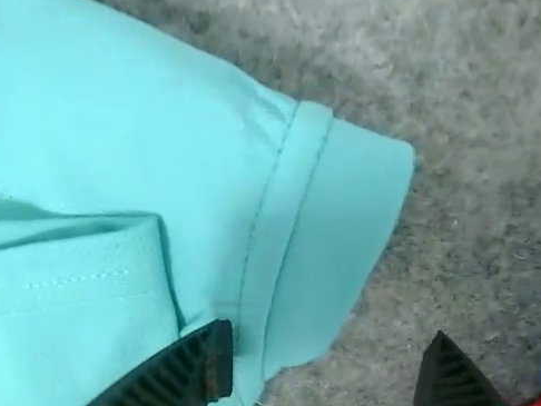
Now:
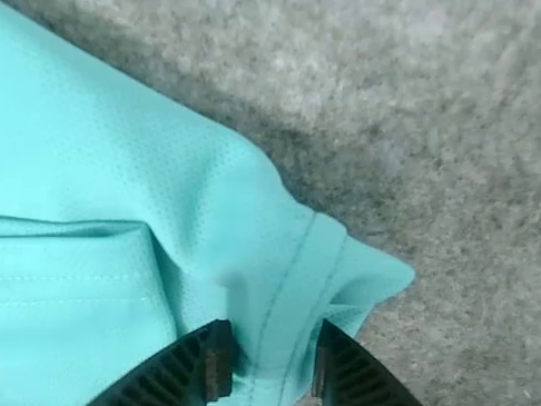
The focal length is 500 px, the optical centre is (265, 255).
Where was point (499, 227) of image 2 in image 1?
[501, 32]
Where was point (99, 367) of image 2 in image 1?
[119, 295]
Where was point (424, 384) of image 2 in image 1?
[471, 245]
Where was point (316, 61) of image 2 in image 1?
out of view
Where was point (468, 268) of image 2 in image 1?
[482, 88]
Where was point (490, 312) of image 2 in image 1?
[517, 135]
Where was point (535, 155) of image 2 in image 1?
out of view
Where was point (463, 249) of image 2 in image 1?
[472, 67]
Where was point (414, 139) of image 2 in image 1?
out of view
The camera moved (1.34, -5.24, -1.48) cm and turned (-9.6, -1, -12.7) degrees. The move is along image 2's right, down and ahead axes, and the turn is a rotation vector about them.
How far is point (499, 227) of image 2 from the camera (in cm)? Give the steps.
Match in image 1: (501, 32)
Lens distortion: small
Corrected for the turn = (501, 32) rotated by (9.6, 1, 12.7) degrees = (590, -13)
Shift in y = -13 - 227 = -240 px
Pixels from centre = -13 - 255 = -268 px
Depth = (focal length * move down - pixels from centre * move ahead) / shift = (500 * (-5.24) - (-268) * (-1.48)) / (-240) = (-2620 - 396.64) / (-240) = -3016.64 / (-240) = 12.6 cm
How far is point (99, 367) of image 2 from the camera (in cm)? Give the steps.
Match in image 1: (119, 295)
Lens distortion: small
Corrected for the turn = (119, 295) rotated by (9.6, 1, 12.7) degrees = (132, 179)
Shift in y = 179 - 367 = -188 px
Pixels from centre = 179 - 255 = -76 px
Depth = (focal length * move down - pixels from centre * move ahead) / shift = (500 * (-5.24) - (-76) * (-1.48)) / (-188) = (-2620 - 112.48) / (-188) = -2732.48 / (-188) = 14.5 cm
